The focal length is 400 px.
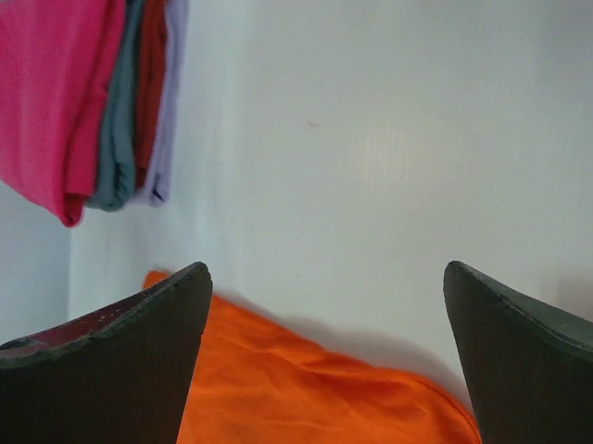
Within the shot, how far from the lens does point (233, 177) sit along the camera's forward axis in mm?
357

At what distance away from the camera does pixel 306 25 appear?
0.301 metres

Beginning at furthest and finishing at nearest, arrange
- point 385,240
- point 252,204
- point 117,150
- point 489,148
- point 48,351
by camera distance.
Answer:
point 117,150 → point 252,204 → point 385,240 → point 489,148 → point 48,351

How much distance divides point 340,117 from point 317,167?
0.131 ft

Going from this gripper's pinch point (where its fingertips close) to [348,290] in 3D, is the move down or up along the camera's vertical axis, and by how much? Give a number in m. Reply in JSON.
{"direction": "down", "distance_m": 0.029}

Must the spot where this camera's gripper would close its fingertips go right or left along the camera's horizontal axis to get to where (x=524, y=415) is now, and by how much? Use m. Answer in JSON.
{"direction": "right", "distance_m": 0.039}

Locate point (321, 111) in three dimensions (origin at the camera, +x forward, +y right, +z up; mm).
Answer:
(290, 19, 81)

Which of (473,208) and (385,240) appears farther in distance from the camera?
(385,240)

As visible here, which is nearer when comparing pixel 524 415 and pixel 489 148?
pixel 524 415

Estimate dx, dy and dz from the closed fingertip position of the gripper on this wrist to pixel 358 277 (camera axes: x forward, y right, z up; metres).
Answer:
(0.119, 0.031, -0.020)

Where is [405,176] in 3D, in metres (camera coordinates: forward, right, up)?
(0.244, 0.068, 0.029)

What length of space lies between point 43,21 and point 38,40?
0.055ft

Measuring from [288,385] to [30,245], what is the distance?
0.536 metres

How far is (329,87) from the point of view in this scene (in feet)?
0.935

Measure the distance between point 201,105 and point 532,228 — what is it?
309 millimetres

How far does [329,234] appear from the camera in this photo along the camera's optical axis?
0.284 m

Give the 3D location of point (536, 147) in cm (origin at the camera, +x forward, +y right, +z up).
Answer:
(19.5, 12.3, 3.8)

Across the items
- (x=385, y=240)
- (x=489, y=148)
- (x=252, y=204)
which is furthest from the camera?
(x=252, y=204)

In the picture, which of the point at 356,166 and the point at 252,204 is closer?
the point at 356,166

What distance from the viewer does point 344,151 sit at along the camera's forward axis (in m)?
0.276

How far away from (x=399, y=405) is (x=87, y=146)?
328mm

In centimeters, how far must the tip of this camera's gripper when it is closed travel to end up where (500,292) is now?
6.4

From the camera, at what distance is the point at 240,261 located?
0.351 meters

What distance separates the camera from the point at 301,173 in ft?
0.995

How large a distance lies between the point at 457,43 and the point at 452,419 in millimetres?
217

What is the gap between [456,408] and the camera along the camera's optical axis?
218mm

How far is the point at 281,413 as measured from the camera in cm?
31.4
